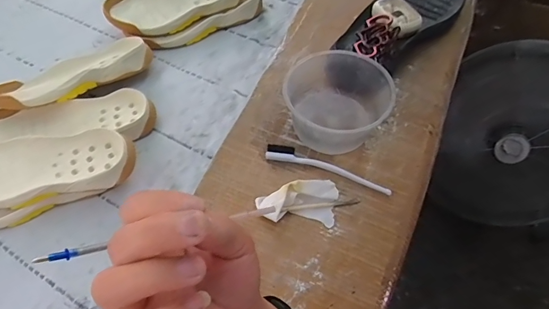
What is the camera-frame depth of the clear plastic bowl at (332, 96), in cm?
51.0
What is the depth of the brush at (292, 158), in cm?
50.5
